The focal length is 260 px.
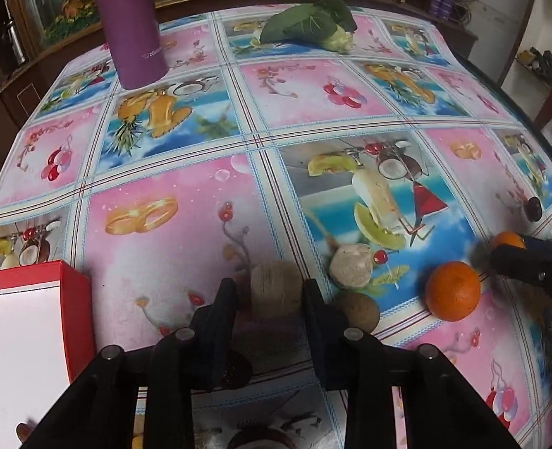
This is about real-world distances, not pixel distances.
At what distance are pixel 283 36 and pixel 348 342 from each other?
1.182ft

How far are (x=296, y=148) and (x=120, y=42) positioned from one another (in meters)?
0.228

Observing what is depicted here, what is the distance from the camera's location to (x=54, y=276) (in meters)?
0.102

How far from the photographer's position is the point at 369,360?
66 mm

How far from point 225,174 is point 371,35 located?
0.389 meters

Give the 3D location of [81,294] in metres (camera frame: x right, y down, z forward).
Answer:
(-0.108, 0.040, 0.108)

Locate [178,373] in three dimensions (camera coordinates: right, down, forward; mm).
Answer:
(-27, 42, 59)

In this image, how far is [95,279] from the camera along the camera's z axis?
0.126 meters

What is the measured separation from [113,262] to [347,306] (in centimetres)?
13.6

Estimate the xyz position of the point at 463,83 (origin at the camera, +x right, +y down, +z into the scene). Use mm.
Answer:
(321, -236, 295)

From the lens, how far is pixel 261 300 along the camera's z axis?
106 millimetres

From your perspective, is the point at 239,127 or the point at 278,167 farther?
the point at 239,127

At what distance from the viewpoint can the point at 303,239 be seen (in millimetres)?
146

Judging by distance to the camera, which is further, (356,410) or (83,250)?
(83,250)

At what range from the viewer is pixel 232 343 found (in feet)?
0.380

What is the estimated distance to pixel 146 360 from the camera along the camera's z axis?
6.7cm

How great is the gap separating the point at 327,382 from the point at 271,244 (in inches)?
3.44

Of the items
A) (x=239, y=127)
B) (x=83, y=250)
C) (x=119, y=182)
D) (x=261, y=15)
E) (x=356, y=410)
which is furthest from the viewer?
(x=261, y=15)

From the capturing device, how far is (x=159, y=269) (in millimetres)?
133

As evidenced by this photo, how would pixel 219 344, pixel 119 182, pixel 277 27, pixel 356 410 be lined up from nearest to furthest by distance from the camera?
pixel 356 410 → pixel 219 344 → pixel 119 182 → pixel 277 27

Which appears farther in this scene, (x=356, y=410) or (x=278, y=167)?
(x=278, y=167)

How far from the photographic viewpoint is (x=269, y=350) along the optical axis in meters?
0.115

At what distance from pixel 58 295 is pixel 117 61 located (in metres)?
0.251
